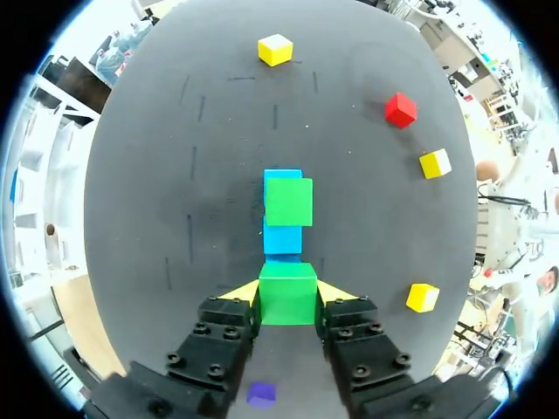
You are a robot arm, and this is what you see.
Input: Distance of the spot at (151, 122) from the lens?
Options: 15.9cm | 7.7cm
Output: 15.9cm
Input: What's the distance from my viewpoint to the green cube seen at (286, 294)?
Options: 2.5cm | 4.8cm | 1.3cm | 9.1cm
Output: 9.1cm
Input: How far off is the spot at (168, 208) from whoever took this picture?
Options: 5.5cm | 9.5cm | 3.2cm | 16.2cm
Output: 16.2cm
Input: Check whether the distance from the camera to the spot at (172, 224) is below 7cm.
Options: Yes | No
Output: No
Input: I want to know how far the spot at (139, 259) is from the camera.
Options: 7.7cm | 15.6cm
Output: 15.6cm
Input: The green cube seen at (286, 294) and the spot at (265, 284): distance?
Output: 1.3cm
